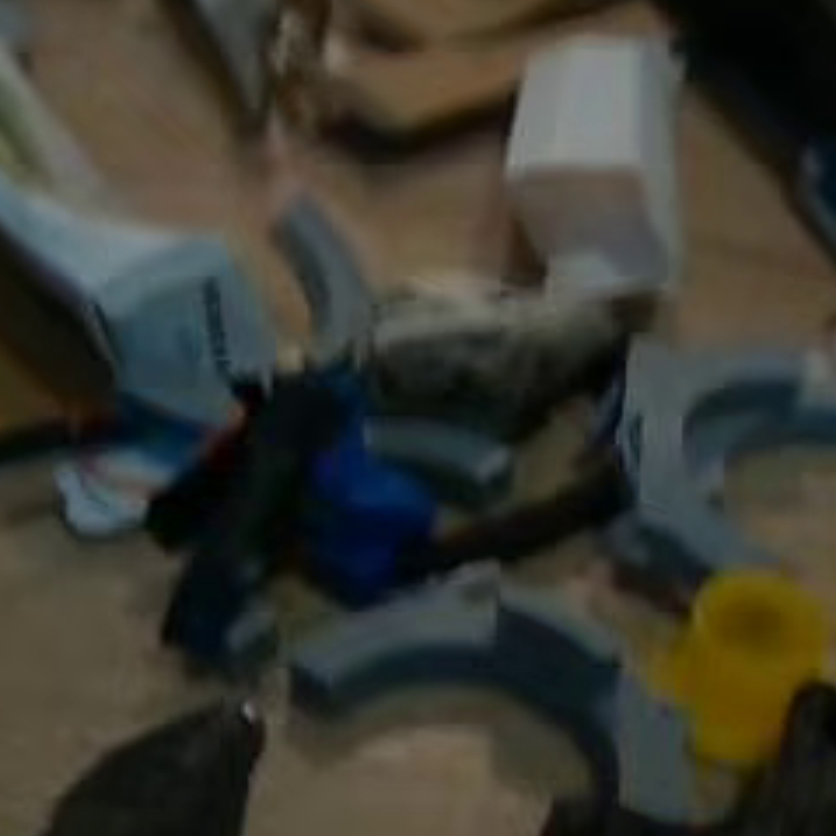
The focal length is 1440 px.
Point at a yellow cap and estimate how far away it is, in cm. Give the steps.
Pixel: (739, 655)
Edges: (682, 623), (789, 702)
Span in the image = √((789 - 682)² + (702 - 623)²) = 133 px
Actual span ≈ 2.0 cm
Distance from the camera = focal length · actual span / span in the image = 1440 · 2.0 / 133 = 21.7 cm
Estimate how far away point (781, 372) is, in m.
0.26
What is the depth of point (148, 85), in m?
0.37
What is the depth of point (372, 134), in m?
0.36
